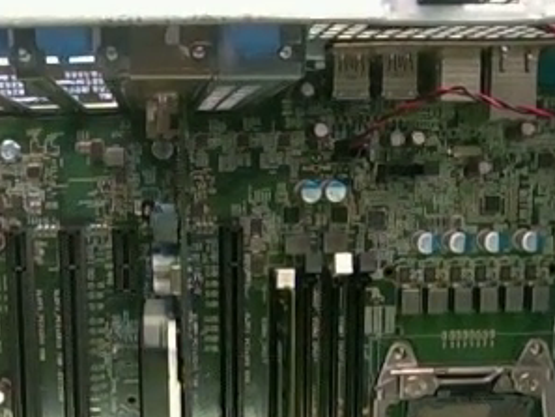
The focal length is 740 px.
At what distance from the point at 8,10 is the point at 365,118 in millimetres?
183

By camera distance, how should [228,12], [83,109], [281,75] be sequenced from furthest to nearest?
[83,109] → [281,75] → [228,12]

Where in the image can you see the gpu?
(156, 410)

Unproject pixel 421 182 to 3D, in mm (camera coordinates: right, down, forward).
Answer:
(55, -10, 298)

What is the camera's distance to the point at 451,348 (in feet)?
0.995

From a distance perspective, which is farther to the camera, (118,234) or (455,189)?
(455,189)

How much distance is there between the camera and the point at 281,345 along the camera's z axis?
0.288 metres

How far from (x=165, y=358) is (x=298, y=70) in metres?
0.092

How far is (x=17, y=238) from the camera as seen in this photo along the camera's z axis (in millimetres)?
266

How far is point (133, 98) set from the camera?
0.227 m

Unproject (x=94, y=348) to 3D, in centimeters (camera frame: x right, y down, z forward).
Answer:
(-7.2, 5.5, 28.0)

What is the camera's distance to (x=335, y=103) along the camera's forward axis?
0.289 metres

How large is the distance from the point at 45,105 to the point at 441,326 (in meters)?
0.175

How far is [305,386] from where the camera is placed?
293 mm

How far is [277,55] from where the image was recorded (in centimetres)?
17.7

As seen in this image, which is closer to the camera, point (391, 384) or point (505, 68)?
point (505, 68)

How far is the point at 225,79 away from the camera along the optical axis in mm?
177

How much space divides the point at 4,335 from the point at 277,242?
0.370ft
